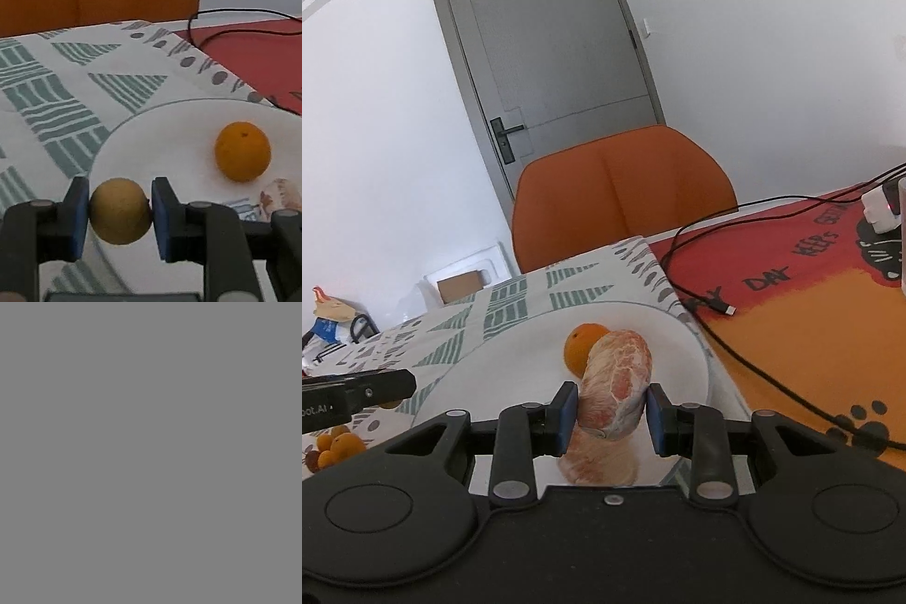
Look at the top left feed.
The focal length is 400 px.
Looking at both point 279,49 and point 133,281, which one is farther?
point 279,49

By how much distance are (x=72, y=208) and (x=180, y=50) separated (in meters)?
0.347

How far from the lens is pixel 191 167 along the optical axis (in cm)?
28.2

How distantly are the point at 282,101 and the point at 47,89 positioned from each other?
24.3 cm

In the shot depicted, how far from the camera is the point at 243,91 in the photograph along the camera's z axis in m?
0.366

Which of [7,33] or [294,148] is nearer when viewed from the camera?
[294,148]

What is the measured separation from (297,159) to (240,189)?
0.173 feet

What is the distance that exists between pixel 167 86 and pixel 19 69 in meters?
0.149

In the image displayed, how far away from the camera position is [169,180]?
26.9 cm

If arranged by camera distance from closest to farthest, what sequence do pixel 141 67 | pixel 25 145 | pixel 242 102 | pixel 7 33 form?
pixel 25 145, pixel 242 102, pixel 141 67, pixel 7 33

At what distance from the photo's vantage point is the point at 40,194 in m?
0.250

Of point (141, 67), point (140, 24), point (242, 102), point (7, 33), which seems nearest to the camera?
point (242, 102)

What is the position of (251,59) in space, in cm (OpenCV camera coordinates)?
(12.9, -11.4, 48.2)

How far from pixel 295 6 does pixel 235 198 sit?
74.0 centimetres

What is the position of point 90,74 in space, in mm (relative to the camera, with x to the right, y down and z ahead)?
(-59, -74, 379)

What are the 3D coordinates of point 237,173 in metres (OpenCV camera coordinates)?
(0.061, 0.017, 0.274)

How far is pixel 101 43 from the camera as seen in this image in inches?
17.30

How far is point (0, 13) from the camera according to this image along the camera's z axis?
0.565 metres

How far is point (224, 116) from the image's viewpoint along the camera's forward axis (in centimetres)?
30.0

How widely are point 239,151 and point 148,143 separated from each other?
0.063 meters

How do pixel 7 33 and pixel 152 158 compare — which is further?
pixel 7 33

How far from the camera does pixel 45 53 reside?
407mm

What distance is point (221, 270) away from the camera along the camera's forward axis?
7.6cm
